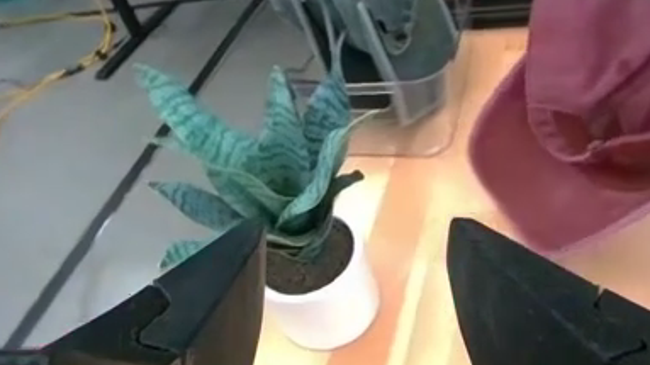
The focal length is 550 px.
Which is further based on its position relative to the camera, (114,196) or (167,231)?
(114,196)

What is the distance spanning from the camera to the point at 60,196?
7.246ft

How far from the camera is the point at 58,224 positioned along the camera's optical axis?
208.9 centimetres

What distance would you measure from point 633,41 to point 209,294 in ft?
1.074

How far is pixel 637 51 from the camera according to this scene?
1.033 feet

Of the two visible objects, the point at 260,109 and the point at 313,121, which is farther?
the point at 260,109

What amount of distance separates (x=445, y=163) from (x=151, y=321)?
52.4cm

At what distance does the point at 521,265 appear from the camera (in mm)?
83

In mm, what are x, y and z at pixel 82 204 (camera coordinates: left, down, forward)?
(950, 84, 2129)

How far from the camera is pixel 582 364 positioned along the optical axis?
6.4 centimetres

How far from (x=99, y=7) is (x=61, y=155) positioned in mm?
1497

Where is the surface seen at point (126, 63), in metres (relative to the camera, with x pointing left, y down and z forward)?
(1.064, -0.638, 2.873)

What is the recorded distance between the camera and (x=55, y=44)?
3266 millimetres

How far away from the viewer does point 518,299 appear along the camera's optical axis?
0.258ft

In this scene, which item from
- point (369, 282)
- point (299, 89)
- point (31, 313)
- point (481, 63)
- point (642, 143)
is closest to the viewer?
point (642, 143)

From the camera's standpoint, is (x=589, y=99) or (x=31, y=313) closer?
(x=589, y=99)

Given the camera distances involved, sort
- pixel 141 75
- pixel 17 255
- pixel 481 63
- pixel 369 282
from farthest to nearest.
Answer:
pixel 17 255 → pixel 481 63 → pixel 369 282 → pixel 141 75

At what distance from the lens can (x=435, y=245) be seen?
503mm

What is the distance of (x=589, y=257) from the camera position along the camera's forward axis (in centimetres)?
45.4

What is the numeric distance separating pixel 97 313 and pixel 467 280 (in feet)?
6.011

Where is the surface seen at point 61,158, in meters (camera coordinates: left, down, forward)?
(1.167, -0.107, 2.397)

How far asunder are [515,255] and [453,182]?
47.0cm

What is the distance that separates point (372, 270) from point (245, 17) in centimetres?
256.5
